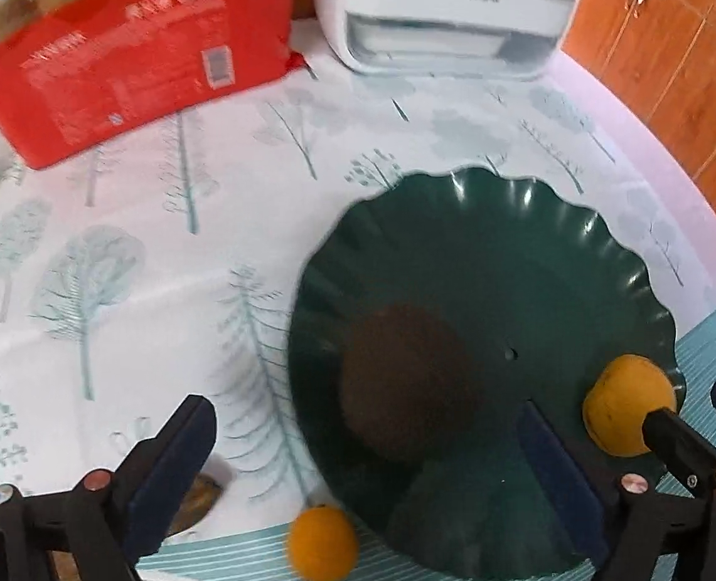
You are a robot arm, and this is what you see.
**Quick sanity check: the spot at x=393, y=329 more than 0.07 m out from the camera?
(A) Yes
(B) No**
(A) Yes

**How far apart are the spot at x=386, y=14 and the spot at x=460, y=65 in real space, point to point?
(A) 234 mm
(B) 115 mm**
(B) 115 mm

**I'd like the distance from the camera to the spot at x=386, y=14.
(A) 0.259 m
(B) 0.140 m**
(A) 0.259 m

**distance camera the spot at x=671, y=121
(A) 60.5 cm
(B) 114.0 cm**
(B) 114.0 cm

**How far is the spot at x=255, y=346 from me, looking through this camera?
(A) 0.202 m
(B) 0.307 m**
(A) 0.202 m

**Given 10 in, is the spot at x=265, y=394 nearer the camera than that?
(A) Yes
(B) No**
(A) Yes

